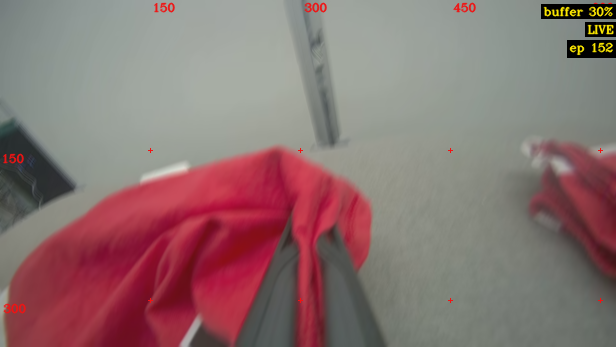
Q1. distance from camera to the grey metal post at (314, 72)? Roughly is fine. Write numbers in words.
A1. Five hundred eighty-one millimetres.

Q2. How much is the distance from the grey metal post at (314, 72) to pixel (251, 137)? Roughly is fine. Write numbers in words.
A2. Two hundred fifty-six millimetres.

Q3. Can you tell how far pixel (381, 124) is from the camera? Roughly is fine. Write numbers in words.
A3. Six hundred thirty-seven millimetres.

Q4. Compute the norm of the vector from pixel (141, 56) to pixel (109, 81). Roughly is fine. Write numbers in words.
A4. One hundred forty-five millimetres.

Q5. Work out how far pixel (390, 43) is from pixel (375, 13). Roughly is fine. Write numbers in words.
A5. Sixty-eight millimetres.

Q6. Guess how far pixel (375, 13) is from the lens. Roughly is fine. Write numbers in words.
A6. Four hundred eighty-seven millimetres.

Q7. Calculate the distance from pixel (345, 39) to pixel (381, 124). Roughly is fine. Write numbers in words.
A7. Two hundred twenty-four millimetres.

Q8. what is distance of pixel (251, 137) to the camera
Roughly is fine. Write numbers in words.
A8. Seven hundred three millimetres.

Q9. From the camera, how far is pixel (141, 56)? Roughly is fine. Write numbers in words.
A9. Five hundred ninety-six millimetres.

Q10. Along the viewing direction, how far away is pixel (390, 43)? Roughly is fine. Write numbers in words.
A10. Five hundred seventeen millimetres.

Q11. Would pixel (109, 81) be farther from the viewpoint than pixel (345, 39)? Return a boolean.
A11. True

